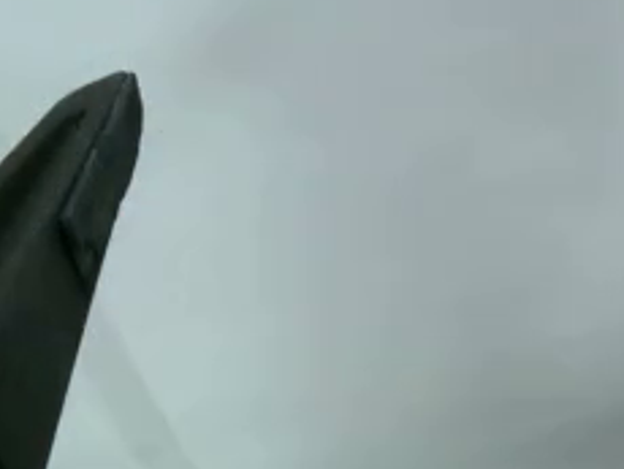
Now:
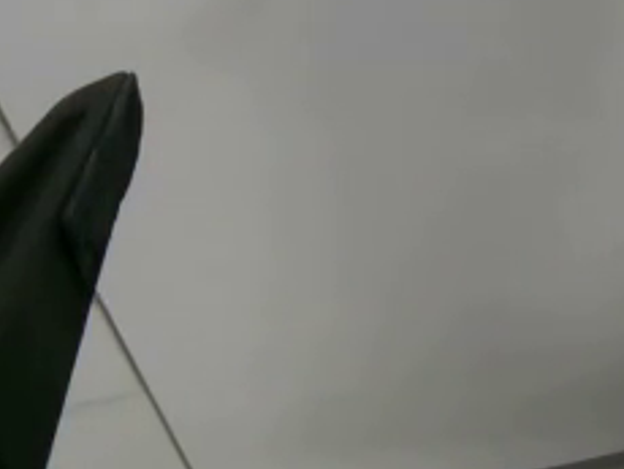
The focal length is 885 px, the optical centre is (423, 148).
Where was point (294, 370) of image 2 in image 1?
[309, 419]
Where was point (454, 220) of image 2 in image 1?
[469, 279]
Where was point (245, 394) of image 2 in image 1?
[260, 443]
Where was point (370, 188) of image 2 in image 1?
[386, 253]
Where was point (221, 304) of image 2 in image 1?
[237, 363]
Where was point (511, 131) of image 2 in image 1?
[527, 196]
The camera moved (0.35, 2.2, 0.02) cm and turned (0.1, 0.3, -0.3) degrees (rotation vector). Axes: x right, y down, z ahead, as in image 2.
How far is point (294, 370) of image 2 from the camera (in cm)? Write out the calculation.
Match in image 1: (309, 419)
Lens distortion: small
Corrected for the turn = (309, 419) rotated by (-0.1, -0.3, 0.3) degrees = (303, 420)
Disparity in y = 420 - 370 = 50 px
Pixels from centre = 420 - 148 = 272 px
Depth = (focal length * move down - pixels from centre * move ahead) / disparity = (885 * 2.2 - 272 * 0.02) / 50 = (1947 - 5.44) / 50 = 1941.56 / 50 = 38.8 cm
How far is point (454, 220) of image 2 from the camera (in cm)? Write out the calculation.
Match in image 1: (469, 279)
Lens distortion: small
Corrected for the turn = (469, 279) rotated by (-0.1, -0.3, 0.3) degrees = (464, 281)
Disparity in y = 281 - 220 = 61 px
Pixels from centre = 281 - 148 = 133 px
Depth = (focal length * move down - pixels from centre * move ahead) / disparity = (885 * 2.2 - 133 * 0.02) / 61 = (1947 - 2.66) / 61 = 1944.34 / 61 = 31.9 cm
